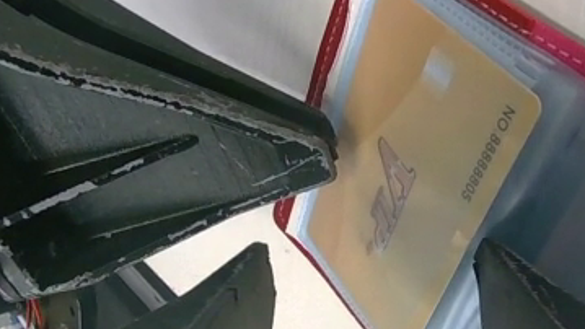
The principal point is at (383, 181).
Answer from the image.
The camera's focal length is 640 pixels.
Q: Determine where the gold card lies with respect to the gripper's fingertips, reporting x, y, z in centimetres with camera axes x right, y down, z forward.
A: [1.5, -3.2, 0.5]
